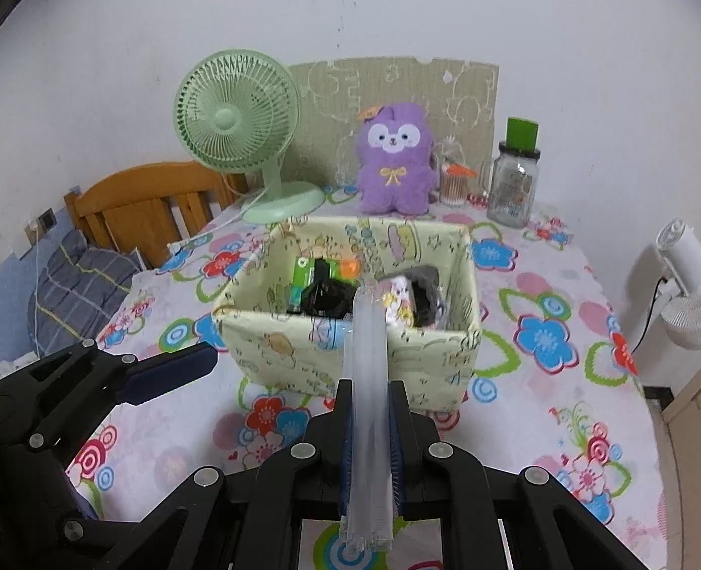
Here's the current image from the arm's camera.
The depth of the spot at <469, 61> is 17.1 inches.
The depth of the spot at <483, 414> is 9.1 inches.
The depth of the spot at <142, 337> is 13.6 inches.
The depth of the spot at <506, 183> is 17.5 inches.
